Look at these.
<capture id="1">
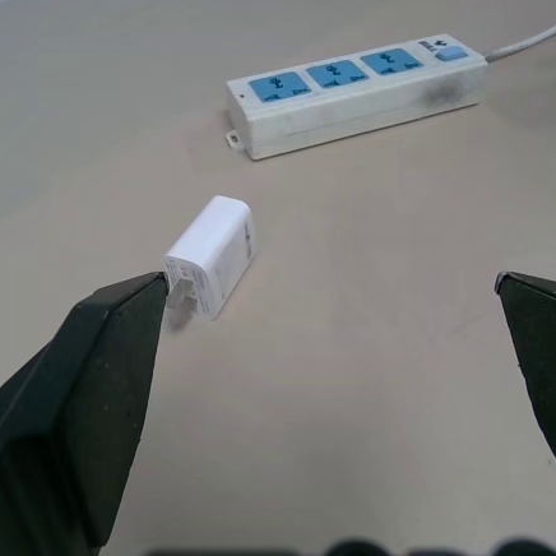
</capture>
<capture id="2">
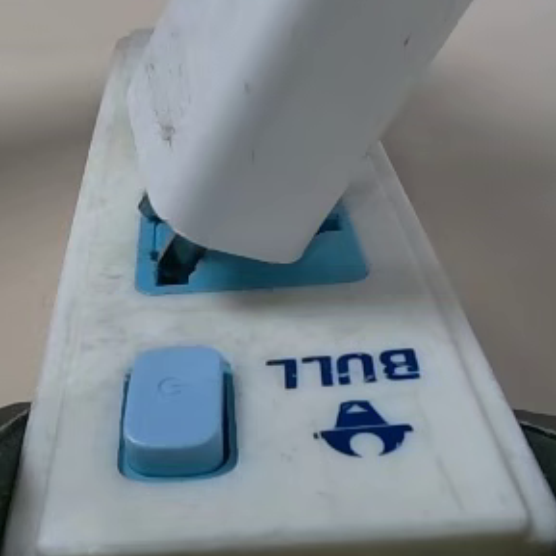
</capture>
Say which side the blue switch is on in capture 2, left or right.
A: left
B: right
A

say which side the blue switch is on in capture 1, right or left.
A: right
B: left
A

